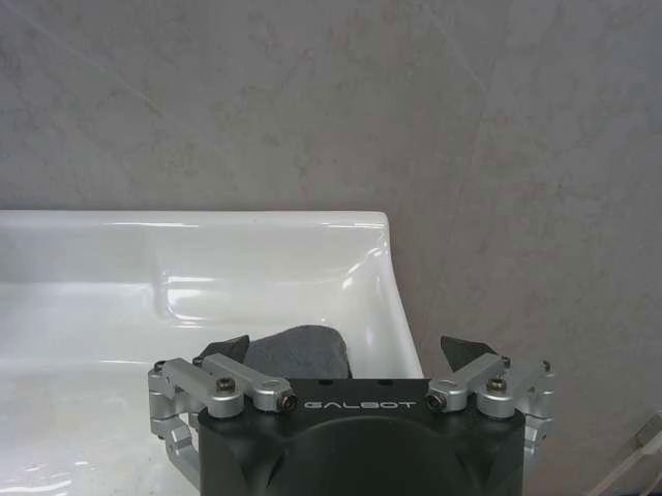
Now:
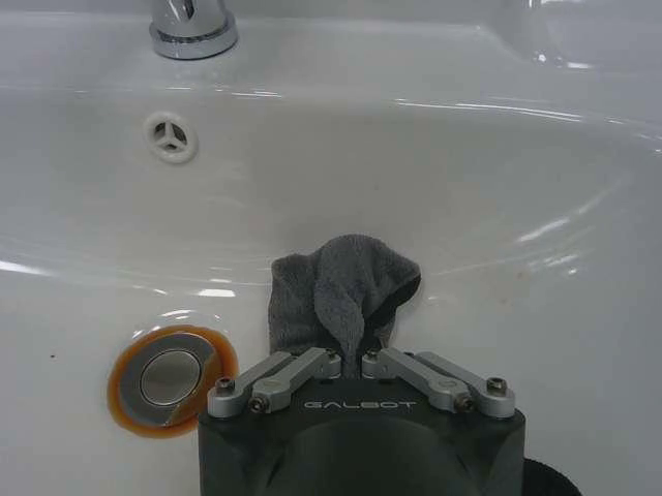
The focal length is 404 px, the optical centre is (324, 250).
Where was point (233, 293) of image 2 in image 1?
out of view
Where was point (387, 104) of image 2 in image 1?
[49, 362]
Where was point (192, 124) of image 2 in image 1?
out of view
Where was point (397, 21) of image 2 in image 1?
[91, 283]
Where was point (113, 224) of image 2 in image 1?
out of view
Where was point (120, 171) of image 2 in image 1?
out of view
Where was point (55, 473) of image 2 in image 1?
out of view
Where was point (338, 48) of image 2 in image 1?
[40, 311]
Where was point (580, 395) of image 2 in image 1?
out of view
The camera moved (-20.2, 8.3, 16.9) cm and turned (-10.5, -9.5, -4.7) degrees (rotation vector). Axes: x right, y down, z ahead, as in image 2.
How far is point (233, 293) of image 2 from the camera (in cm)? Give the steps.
In image 1: out of view, so can't triangulate
Estimated depth ≈ 25.2 cm
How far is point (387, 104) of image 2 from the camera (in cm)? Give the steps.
In image 1: (49, 362)
Lens distortion: small
With the camera's turn undone = (49, 362) rotated by (10.5, 9.5, 4.7) degrees = (139, 261)
Shift in x = 139 - 387 = -248 px
Pixels from centre = 139 - 324 = -185 px
Depth = (focal length × move right - pixels from centre × move ahead) / shift = (404 × (-20.2) - (-185) × 16.9) / (-248) = (-8160.8 - (-3126.5)) / (-248) = -5034.3 / (-248) = 20.3 cm
